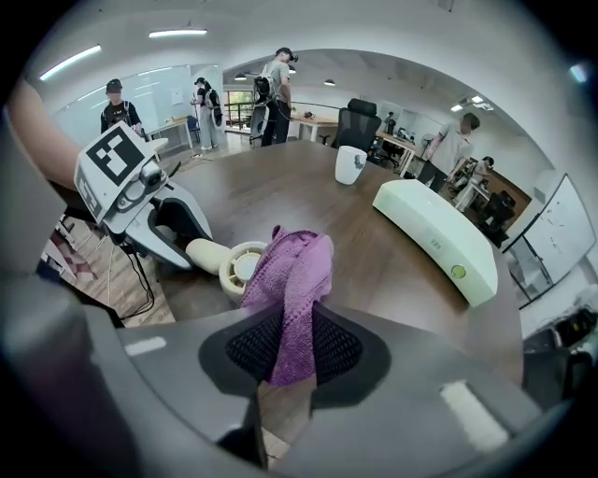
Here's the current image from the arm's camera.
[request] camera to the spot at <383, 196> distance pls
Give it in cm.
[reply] 28.6 centimeters
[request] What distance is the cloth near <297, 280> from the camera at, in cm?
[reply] 10.3 centimeters
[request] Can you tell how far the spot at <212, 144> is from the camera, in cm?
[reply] 312.5 centimeters
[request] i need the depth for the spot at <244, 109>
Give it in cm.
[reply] 347.0 centimeters
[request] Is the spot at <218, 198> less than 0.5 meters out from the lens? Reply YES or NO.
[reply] YES
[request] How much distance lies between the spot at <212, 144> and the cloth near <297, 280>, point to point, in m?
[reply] 4.576 meters
